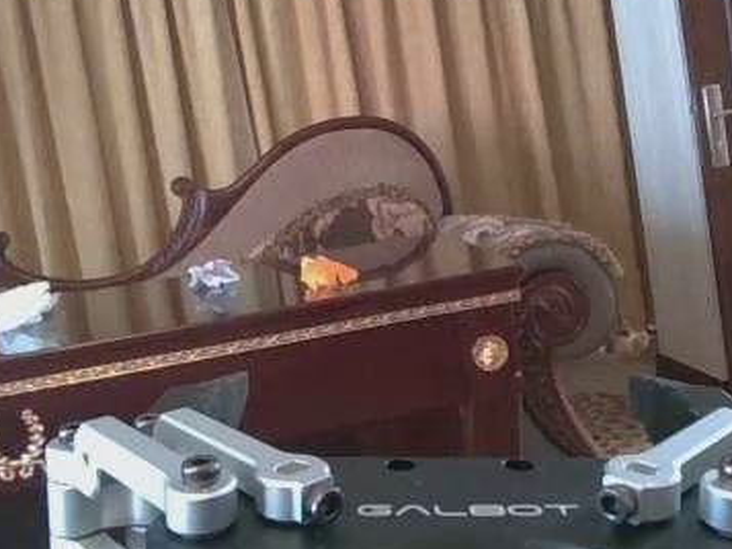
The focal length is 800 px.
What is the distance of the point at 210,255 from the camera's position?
96.21 inches

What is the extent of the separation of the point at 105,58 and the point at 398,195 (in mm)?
1322

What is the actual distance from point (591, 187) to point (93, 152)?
1923 millimetres

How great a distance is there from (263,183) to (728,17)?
1.45 m

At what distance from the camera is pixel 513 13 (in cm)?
303.4

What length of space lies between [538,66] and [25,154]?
195.3cm

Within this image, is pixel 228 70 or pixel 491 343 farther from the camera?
pixel 228 70

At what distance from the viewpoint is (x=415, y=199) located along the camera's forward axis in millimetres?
2285

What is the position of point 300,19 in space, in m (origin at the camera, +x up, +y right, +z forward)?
(0.970, -0.247, 2.984)

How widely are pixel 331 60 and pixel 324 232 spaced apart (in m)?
1.03

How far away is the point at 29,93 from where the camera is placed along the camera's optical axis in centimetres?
286.2

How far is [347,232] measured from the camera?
7.329ft

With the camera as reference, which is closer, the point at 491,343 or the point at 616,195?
the point at 491,343

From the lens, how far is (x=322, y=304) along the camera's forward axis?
2.994ft

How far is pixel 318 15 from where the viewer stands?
2982 mm

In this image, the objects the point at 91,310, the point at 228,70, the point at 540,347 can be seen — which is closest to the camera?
the point at 91,310

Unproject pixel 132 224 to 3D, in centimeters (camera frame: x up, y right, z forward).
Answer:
(18.9, -85.3, 297.2)

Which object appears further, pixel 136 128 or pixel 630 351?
pixel 136 128

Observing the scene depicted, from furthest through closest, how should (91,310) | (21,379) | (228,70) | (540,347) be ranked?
1. (228,70)
2. (540,347)
3. (91,310)
4. (21,379)

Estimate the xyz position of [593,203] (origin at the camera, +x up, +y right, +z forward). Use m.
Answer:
(0.290, 0.927, 3.215)

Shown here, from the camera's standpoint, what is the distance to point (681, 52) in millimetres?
2253

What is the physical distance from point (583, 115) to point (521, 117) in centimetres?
27.1

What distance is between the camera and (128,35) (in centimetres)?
288.4
